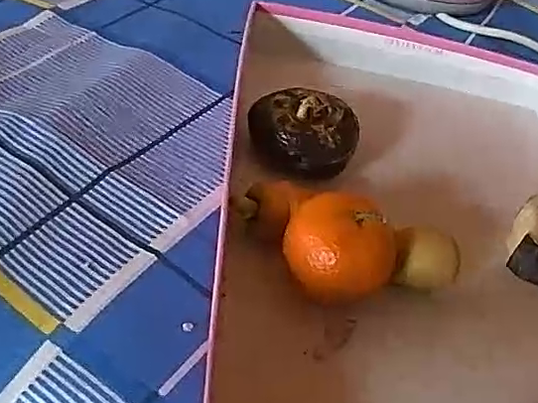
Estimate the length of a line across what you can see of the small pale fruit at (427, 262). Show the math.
Physical span ~ 2.2 cm
Edge pixels: (425, 291), (431, 228)
Span in the image = sqrt((431 - 425)**2 + (291 - 228)**2) = 63 px
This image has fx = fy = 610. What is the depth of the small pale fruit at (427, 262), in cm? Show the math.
Distance from the camera = focal length * physical span / span in the image = 610 * 2.2 / 63 = 21.3 cm
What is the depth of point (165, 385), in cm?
18.1
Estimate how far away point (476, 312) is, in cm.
22.2
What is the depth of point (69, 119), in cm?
25.9
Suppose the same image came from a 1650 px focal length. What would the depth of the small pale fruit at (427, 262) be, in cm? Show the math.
Distance from the camera = focal length * physical span / span in the image = 1650 * 2.2 / 63 = 57.6 cm
